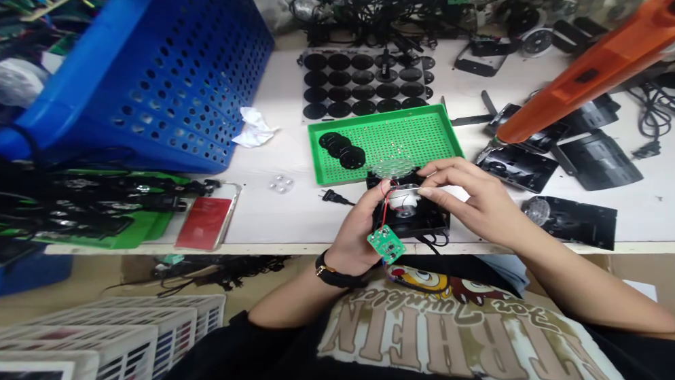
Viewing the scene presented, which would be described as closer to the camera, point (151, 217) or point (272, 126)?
point (151, 217)

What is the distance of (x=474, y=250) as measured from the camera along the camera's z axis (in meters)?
0.31

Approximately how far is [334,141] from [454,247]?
308mm

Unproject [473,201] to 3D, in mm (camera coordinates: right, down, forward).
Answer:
(131, 16, 193)

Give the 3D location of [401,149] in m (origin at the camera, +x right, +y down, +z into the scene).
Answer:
(0.112, -0.094, 0.365)

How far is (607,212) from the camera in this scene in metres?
0.24

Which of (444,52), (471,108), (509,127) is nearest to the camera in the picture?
(509,127)

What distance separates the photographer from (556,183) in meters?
0.30

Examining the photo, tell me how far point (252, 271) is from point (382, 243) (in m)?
0.87

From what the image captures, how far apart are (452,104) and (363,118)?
0.17 m

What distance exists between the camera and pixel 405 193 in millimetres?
241

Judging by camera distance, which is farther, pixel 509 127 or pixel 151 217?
pixel 151 217

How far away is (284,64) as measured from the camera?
0.47 meters

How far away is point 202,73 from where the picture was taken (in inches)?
13.09

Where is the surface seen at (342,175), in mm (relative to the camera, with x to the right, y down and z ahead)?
(10, -35, 387)

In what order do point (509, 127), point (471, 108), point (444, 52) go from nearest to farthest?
point (509, 127), point (471, 108), point (444, 52)

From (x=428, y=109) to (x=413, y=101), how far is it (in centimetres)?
4.9

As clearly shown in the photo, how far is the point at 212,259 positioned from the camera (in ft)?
2.50

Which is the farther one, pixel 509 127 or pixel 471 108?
pixel 471 108

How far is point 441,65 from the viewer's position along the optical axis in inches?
15.30

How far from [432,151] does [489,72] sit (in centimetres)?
24.7

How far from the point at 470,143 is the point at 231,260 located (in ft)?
2.50

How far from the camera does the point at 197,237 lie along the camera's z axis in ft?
1.60
